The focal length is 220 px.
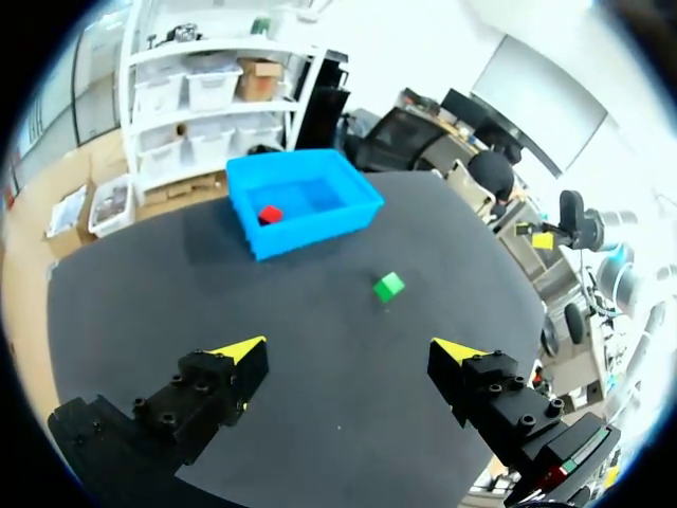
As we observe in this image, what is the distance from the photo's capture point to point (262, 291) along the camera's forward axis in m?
0.277

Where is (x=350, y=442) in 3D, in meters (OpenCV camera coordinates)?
(0.003, 0.221, 0.201)

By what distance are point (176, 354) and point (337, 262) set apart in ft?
0.884

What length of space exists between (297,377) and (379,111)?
2.579 meters

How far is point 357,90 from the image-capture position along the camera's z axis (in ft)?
5.639

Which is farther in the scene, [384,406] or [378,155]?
[378,155]

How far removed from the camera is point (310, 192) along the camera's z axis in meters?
0.427

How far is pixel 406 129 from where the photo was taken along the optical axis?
111.0cm

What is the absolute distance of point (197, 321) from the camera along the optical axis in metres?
0.218

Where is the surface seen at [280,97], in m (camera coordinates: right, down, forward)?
(-0.442, -1.057, 1.138)

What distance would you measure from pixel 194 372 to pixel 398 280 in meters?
0.310

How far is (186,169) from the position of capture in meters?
1.038

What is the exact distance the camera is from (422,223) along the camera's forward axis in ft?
1.698

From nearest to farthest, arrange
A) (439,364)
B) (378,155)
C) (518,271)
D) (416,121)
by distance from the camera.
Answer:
(439,364) → (518,271) → (416,121) → (378,155)

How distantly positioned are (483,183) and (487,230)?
1121 millimetres

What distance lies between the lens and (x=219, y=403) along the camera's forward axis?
5.6cm

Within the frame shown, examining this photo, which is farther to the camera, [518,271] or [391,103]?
[391,103]

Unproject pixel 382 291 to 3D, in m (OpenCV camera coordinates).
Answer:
(0.052, 0.050, 0.336)

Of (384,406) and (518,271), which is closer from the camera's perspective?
(384,406)

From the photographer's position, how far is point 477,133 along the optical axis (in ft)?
7.098

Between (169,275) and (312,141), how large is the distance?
5.660ft

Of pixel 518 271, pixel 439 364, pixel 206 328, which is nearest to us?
pixel 439 364

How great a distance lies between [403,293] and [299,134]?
163.2cm
